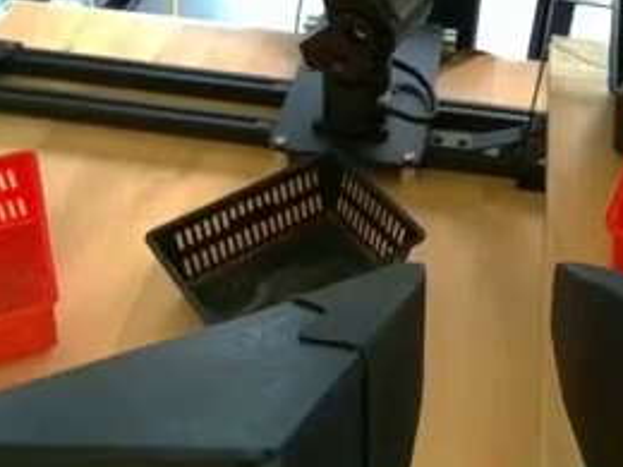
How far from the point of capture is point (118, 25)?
0.849m

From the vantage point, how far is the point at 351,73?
604 millimetres

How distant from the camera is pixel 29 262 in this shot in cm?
61.5

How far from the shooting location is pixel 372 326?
0.233 feet

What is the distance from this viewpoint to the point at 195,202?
0.657m

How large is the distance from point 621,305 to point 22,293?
56.7cm

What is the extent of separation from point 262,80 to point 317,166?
0.170 metres

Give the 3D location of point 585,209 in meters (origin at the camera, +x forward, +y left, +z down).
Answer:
(0.423, -0.155, -0.013)

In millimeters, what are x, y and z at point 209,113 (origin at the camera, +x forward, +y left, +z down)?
(715, 90, -110)

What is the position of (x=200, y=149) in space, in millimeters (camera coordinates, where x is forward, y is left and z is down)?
(705, 96, -76)

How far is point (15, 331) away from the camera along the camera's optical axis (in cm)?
53.5

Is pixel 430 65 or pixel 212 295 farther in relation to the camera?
pixel 430 65

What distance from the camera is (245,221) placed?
1.942ft

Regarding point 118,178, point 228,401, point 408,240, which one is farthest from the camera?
point 118,178

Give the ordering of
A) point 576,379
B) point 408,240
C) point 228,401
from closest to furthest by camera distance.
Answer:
1. point 228,401
2. point 576,379
3. point 408,240

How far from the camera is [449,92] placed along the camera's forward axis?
0.720 m

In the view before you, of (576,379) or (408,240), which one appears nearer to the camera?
(576,379)

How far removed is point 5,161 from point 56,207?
0.183 ft

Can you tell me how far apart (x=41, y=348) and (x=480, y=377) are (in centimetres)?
29.4

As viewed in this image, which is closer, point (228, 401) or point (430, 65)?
point (228, 401)

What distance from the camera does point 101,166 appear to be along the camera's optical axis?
2.271ft

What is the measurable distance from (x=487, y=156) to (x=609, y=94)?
0.155 meters
